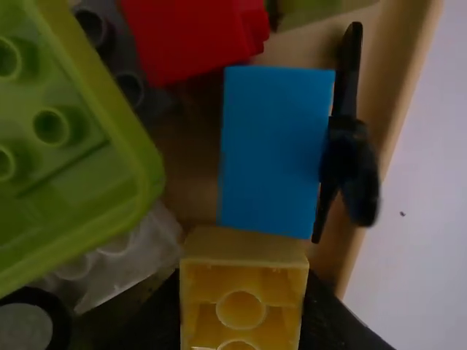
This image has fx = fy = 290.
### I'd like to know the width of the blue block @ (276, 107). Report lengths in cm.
Close to 1.8 cm.

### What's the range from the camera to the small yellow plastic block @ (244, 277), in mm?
Roughly 71 mm.

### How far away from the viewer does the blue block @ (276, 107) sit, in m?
The blue block @ (276, 107) sits about 0.051 m away.

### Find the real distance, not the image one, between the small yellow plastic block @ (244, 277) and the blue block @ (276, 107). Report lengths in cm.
Approximately 4.3 cm.

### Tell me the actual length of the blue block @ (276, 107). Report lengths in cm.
3.1 cm, roughly.

